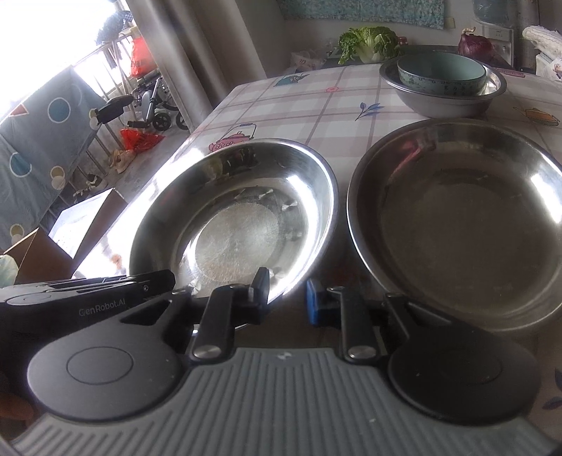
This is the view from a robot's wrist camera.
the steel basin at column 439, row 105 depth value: 23 centimeters
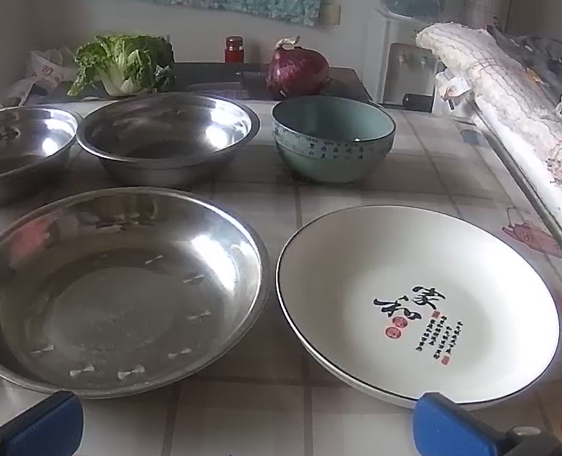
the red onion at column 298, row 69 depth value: 75 centimeters
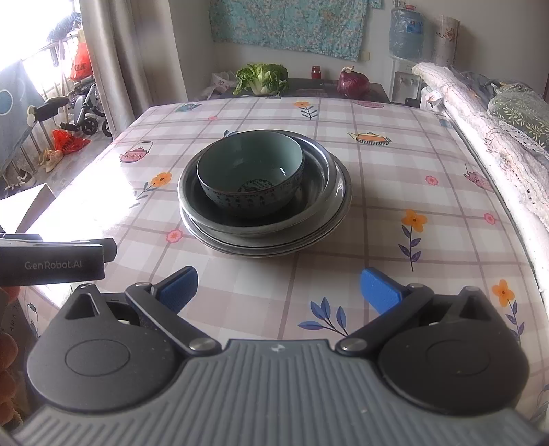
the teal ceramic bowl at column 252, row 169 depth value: 31 centimeters
